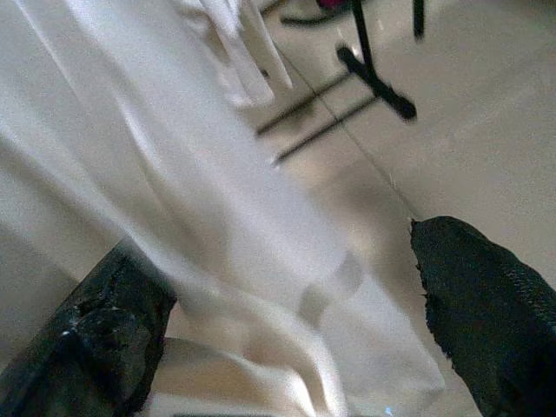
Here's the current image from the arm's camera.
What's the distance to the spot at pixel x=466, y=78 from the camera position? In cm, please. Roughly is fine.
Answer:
88
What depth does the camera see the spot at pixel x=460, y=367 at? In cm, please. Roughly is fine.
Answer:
8
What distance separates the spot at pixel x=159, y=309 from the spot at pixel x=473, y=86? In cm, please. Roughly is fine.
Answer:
100
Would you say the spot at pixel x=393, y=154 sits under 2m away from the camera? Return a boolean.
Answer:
true
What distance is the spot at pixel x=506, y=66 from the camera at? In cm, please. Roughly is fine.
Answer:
86
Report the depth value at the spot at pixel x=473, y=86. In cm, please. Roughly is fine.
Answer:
87
